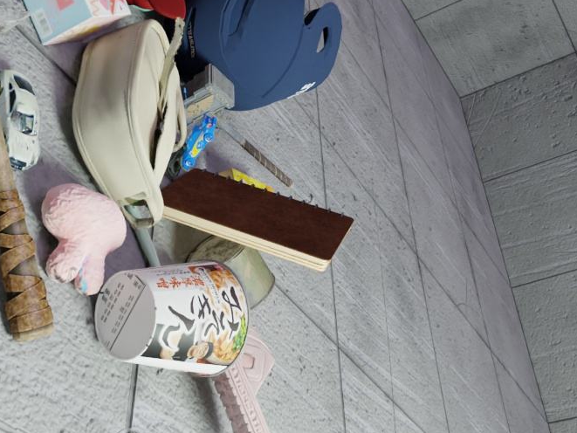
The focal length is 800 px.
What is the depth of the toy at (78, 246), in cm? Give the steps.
Edges: (83, 186), (84, 294)
True span: about 10.8 cm
Apparent span = sqrt((84 - 83)^2 + (294 - 186)^2) = 108 px
Depth = focal length * true span / apparent span = 800 * 10.8 / 108 = 80.0 cm
